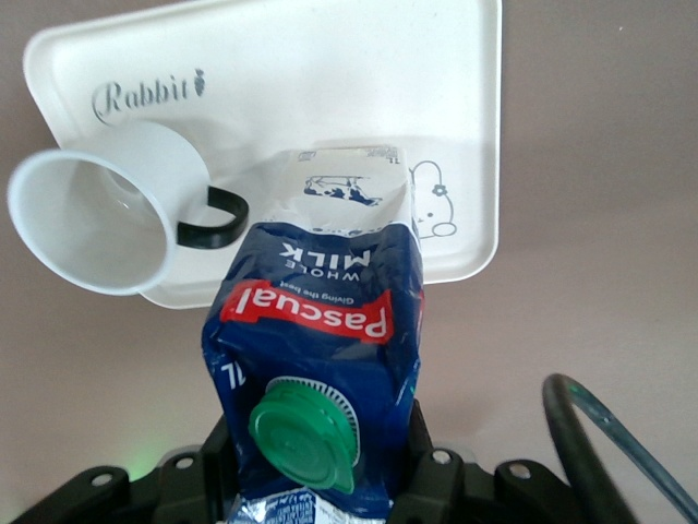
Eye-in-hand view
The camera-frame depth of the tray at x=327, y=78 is 0.270m.
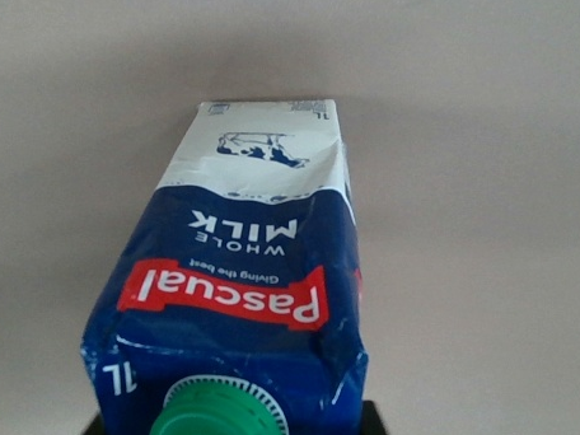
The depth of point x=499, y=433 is 0.388m.
